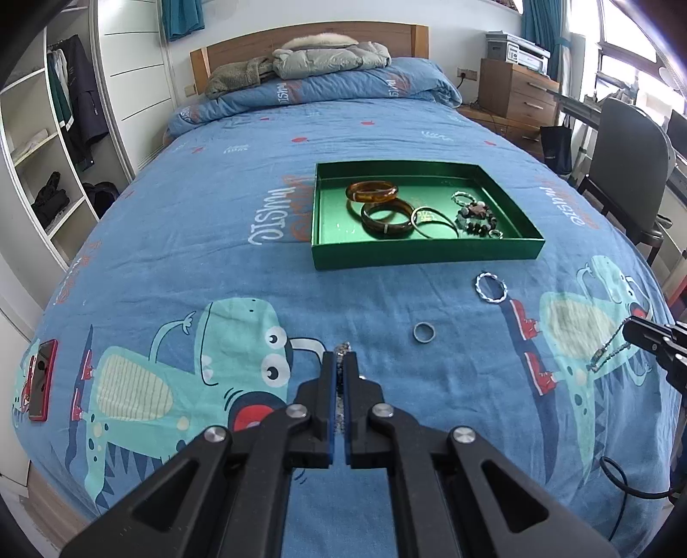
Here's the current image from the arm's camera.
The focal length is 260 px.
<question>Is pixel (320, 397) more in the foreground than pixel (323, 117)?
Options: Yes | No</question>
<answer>Yes</answer>
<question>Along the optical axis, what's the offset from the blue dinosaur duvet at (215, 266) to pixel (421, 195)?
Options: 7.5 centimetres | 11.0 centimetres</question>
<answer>7.5 centimetres</answer>
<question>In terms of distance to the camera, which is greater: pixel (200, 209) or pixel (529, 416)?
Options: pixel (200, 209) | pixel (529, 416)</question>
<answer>pixel (200, 209)</answer>
